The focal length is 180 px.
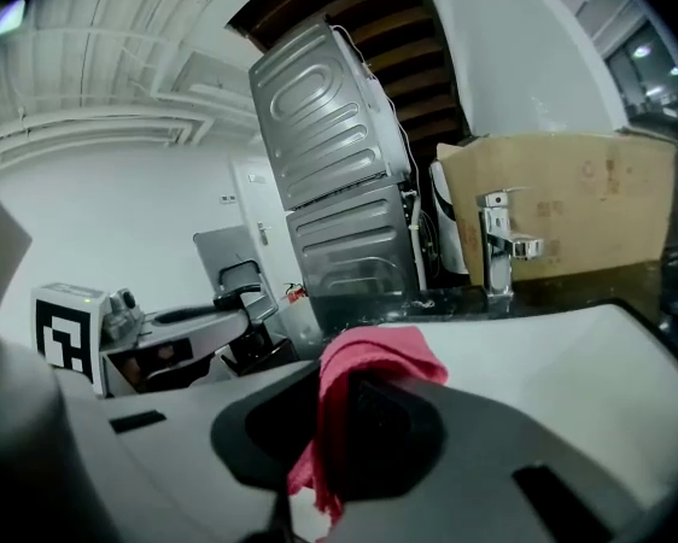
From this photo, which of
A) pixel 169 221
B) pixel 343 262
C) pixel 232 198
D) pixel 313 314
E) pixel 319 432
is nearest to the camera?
pixel 319 432

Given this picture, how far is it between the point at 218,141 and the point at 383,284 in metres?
2.77

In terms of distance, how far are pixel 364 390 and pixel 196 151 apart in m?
2.75

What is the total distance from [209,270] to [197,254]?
0.29 metres

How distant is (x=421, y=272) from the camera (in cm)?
61.2

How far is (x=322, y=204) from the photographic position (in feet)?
2.25

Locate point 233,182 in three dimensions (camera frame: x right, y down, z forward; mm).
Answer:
(-1378, -1170, 2060)

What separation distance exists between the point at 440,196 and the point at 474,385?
1.29m

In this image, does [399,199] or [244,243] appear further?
[244,243]

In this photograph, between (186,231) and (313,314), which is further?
(186,231)

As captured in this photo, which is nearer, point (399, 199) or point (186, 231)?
point (399, 199)

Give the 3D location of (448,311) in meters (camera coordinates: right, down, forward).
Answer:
(0.181, 0.066, 0.272)

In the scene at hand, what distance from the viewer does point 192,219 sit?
5.240ft

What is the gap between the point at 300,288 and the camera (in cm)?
119.3

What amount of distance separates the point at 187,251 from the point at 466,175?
85.99 inches

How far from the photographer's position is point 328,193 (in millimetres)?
661

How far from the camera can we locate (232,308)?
15.5 cm

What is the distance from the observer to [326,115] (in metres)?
0.55

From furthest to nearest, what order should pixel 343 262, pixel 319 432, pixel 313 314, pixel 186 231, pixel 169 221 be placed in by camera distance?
pixel 186 231 > pixel 169 221 > pixel 343 262 > pixel 313 314 > pixel 319 432

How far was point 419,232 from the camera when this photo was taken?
0.60 meters

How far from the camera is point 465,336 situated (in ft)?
0.71

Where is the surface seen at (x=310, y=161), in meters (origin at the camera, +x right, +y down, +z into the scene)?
(-0.109, -0.430, 0.643)

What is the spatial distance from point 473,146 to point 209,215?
2326 mm
